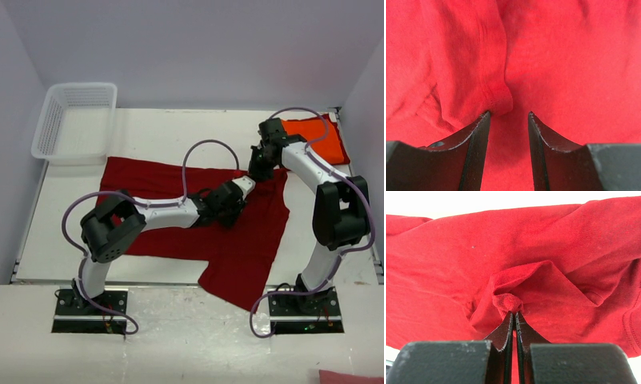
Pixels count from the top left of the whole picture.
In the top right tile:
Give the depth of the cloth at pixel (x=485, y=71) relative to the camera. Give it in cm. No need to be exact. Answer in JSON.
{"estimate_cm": 15}
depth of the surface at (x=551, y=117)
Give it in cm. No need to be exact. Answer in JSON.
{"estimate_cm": 17}
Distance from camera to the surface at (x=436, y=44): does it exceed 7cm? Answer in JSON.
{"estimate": true}
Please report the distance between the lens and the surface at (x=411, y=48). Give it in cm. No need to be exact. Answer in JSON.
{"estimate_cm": 14}
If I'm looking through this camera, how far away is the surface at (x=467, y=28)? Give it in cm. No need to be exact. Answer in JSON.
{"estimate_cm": 14}
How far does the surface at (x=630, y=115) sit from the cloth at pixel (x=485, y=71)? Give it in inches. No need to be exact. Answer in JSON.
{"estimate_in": 7}
